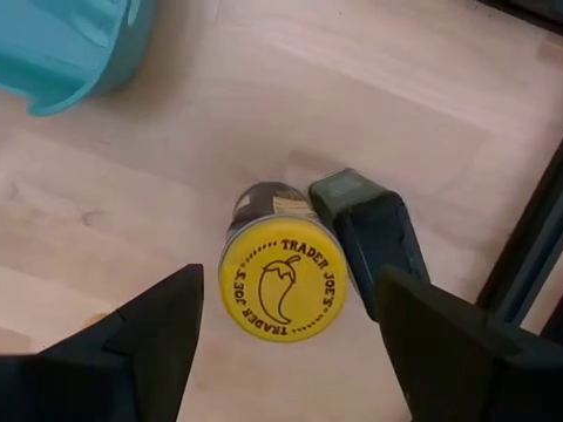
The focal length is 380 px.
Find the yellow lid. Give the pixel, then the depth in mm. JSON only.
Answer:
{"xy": [284, 281], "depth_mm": 138}

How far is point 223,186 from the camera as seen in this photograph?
238mm

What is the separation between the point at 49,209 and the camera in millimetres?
233

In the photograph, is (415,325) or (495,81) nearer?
(415,325)

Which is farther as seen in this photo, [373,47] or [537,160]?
[537,160]

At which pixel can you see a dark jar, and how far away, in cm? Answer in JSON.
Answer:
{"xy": [368, 235], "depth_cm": 16.7}

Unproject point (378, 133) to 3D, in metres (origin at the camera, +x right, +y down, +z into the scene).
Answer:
(0.058, -0.048, 0.237)

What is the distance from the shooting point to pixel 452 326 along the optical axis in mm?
72

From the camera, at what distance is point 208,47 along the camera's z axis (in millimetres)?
218

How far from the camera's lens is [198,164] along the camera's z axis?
0.23 metres

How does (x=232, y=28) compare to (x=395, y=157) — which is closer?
(x=232, y=28)

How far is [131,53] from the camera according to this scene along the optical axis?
0.586 feet

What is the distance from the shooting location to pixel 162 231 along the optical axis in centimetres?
24.1

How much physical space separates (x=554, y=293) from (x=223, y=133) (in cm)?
25.0

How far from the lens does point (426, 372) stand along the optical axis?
0.08m

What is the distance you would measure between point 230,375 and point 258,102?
0.19m

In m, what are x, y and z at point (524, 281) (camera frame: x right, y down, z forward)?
(0.152, 0.045, 0.248)

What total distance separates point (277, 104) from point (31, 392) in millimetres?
211

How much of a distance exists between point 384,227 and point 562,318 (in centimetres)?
19.0
